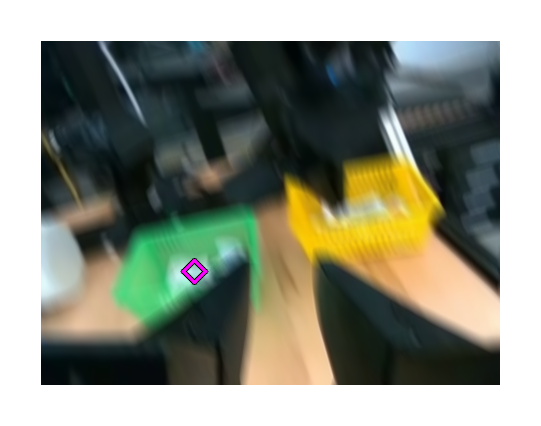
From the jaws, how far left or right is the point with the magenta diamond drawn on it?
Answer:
left: 3.2 inches
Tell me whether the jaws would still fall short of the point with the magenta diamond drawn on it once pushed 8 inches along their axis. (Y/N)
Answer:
Y
